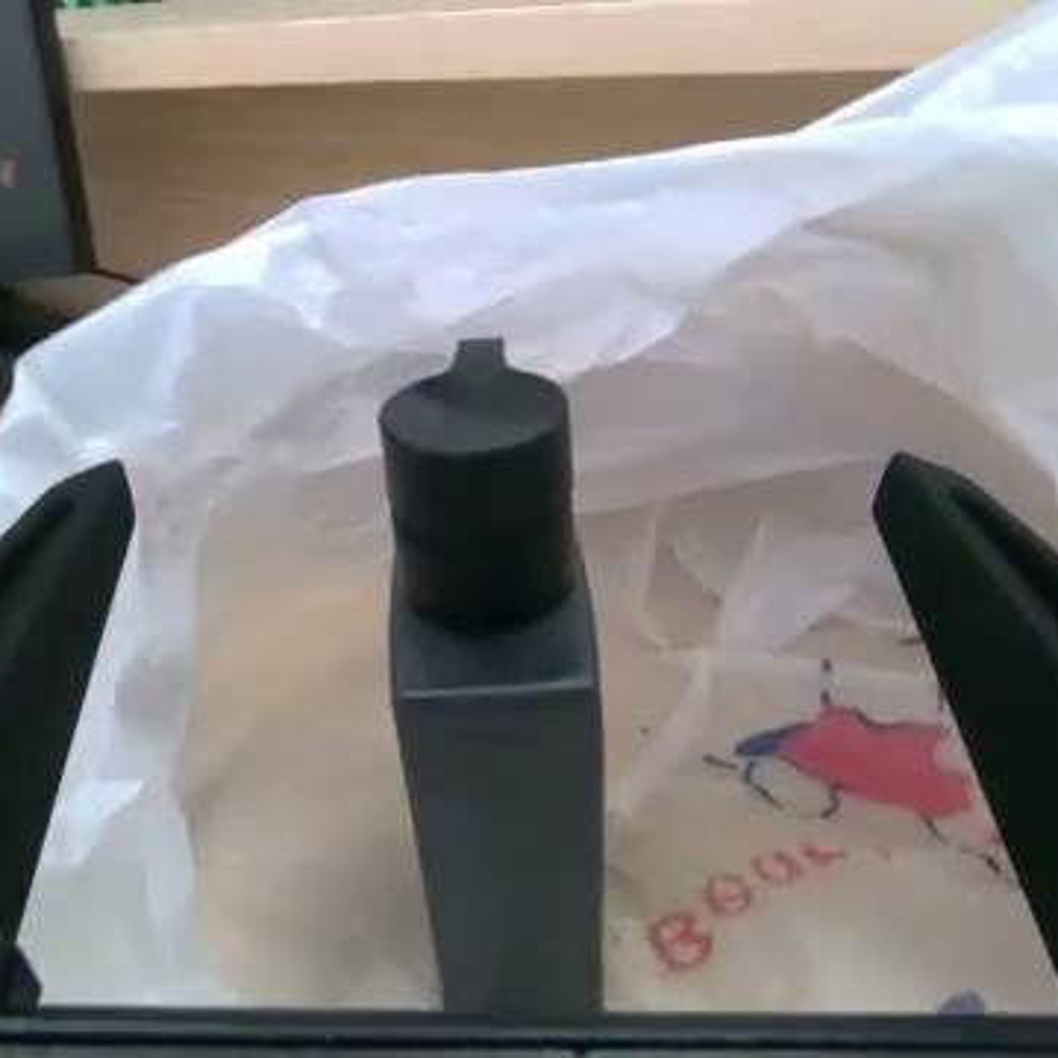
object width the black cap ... 1.1in.
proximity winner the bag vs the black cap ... The black cap.
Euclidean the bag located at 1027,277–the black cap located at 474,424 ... 4.4in.
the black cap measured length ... 2.0in.
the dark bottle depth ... 6.1in.
